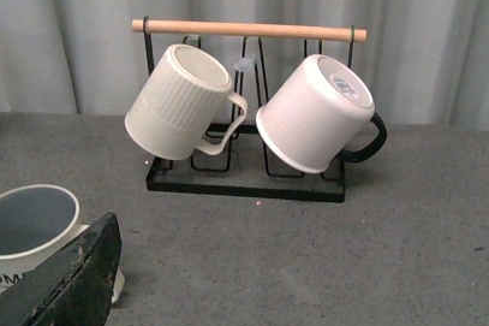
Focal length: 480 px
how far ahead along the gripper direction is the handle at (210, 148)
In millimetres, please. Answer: 361 millimetres
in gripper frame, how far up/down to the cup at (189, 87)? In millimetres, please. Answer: down: 134 millimetres
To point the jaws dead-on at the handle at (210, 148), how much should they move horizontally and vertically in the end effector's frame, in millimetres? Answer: left: 73 millimetres and down: 222 millimetres
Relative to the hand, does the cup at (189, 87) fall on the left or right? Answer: left
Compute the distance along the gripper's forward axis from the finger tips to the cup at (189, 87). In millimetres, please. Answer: 334 millimetres
